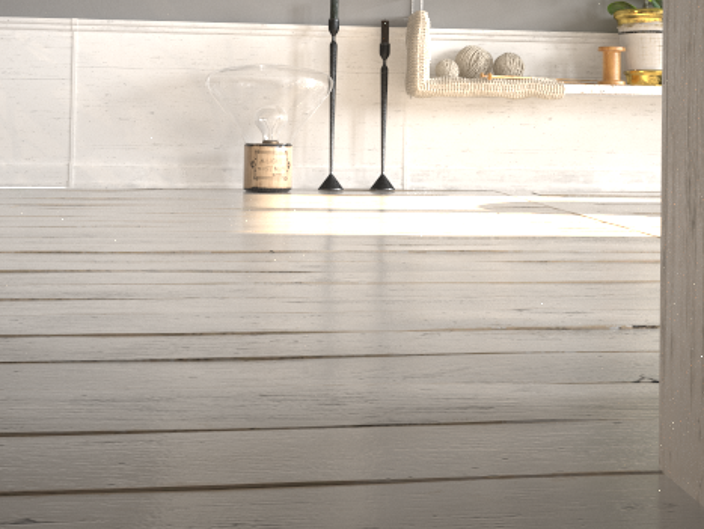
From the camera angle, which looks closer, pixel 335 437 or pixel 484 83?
pixel 335 437

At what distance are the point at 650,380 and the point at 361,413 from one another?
1.00ft

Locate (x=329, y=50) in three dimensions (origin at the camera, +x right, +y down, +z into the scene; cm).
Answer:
(-9, -78, 486)

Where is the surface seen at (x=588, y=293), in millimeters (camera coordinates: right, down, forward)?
(335, 41, 1893)

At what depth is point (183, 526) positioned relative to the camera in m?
0.81

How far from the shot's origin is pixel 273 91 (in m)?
4.40

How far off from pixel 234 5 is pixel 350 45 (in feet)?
1.46

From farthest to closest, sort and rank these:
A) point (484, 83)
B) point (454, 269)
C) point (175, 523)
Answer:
point (484, 83) > point (454, 269) > point (175, 523)

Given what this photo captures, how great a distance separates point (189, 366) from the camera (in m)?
1.33

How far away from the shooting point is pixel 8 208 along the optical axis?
363cm

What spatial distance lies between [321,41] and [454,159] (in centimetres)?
65

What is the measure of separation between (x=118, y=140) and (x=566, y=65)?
5.44 feet

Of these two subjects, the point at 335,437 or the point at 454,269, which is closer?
the point at 335,437

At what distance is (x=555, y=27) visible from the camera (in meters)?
4.91

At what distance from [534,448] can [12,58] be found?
13.5ft

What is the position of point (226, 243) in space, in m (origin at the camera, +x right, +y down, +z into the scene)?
(-0.24, -0.04, 2.60)

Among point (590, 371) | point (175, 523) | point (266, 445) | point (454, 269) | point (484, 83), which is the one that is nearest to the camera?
point (175, 523)

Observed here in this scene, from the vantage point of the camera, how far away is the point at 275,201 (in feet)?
13.4

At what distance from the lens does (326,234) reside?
9.45 ft

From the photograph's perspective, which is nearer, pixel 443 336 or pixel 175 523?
pixel 175 523

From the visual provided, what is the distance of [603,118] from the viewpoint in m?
4.95

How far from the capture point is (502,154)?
194 inches

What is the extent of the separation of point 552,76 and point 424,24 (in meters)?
0.63
